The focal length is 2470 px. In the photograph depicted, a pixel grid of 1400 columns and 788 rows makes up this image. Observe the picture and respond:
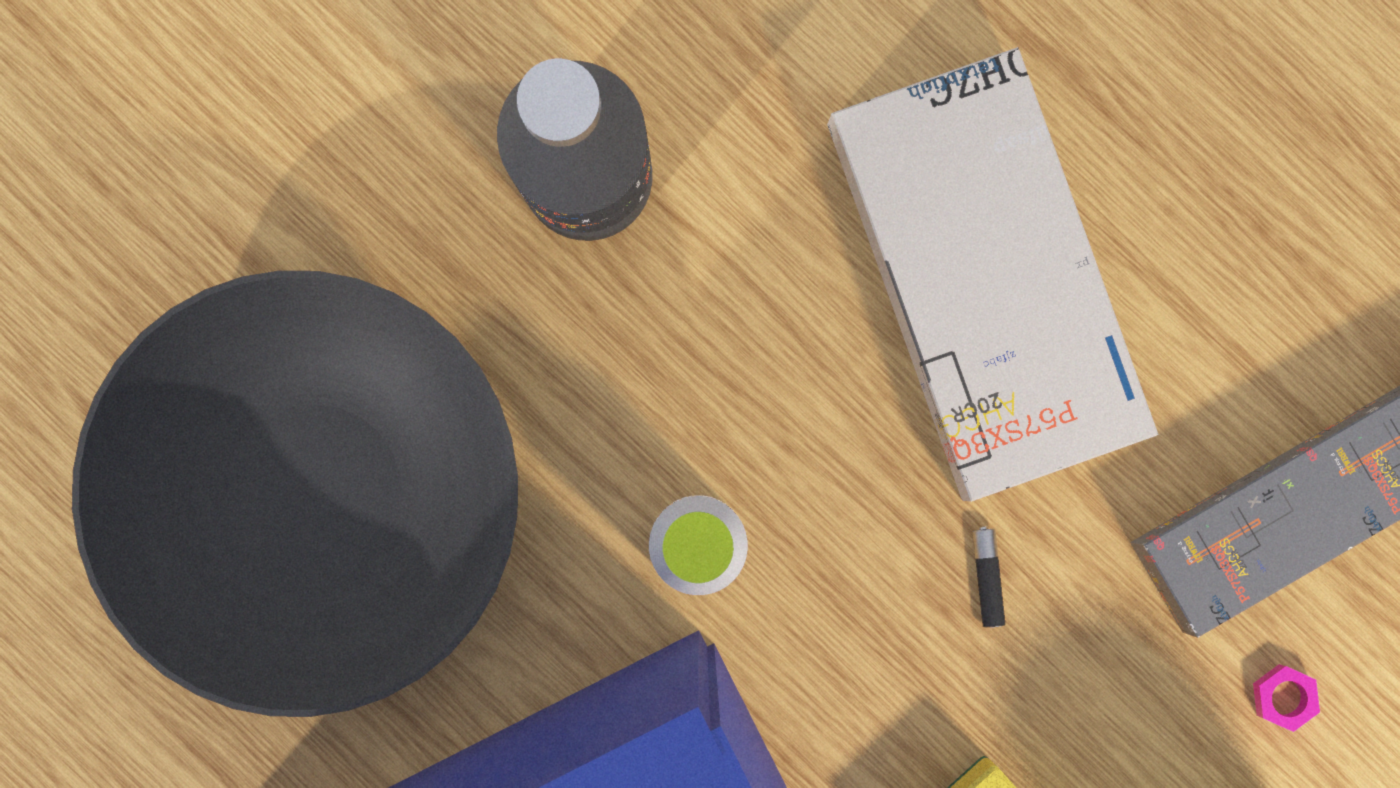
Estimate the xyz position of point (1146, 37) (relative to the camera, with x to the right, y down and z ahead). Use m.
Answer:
(0.205, -0.163, 1.133)

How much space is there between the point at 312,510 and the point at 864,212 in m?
0.28

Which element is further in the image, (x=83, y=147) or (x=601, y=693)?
(x=83, y=147)

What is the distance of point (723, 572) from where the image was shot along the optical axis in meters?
1.04

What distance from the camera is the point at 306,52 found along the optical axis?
3.716 ft

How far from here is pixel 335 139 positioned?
1131 millimetres

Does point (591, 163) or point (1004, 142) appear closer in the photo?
point (591, 163)

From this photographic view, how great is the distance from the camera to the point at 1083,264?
3.580ft

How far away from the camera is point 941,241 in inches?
42.97

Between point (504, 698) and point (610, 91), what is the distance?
0.30 meters

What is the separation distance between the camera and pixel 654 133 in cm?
113.2

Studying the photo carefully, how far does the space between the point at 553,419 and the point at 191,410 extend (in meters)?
0.16

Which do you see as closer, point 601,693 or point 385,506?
point 601,693

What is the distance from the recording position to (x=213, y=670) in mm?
1085

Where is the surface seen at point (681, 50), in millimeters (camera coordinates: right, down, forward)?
(-8, -157, 1133)

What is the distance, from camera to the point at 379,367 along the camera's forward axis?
43.88 inches

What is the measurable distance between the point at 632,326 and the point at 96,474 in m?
0.25
